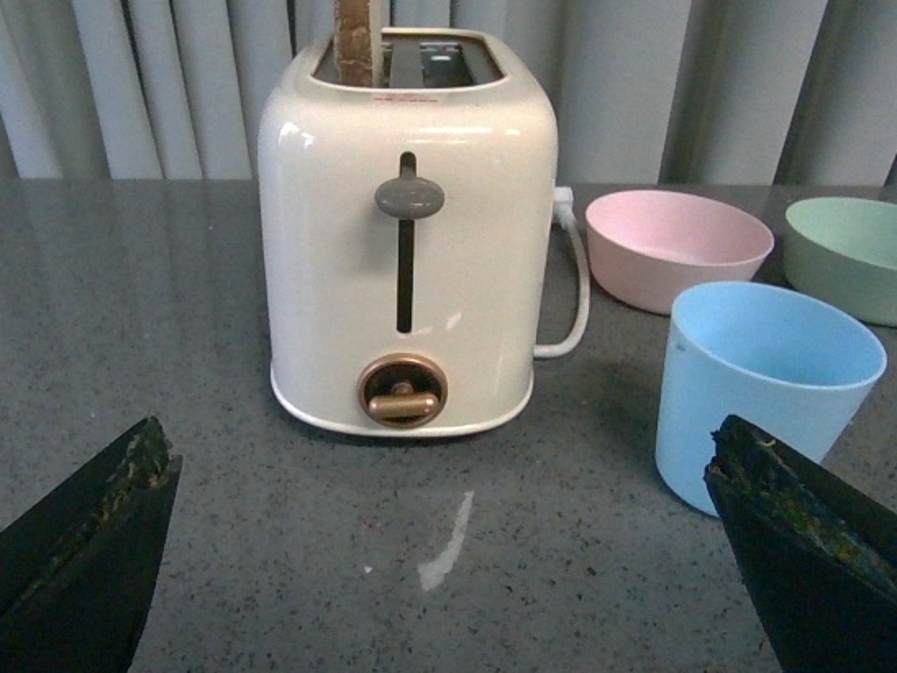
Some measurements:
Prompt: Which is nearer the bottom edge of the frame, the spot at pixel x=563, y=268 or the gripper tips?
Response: The gripper tips are closer to the bottom edge than the spot at pixel x=563, y=268.

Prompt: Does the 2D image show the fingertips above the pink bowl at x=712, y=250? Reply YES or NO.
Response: NO.

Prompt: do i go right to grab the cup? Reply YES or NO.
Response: YES

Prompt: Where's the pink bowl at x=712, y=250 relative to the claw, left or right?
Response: Right!

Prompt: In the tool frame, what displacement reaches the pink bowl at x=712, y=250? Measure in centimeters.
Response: You'd move 23 cm right, 13 cm down and 33 cm forward.

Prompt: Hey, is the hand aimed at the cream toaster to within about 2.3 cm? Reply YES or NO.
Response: YES

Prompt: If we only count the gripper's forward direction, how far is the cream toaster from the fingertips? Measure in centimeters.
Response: Still 13 cm.

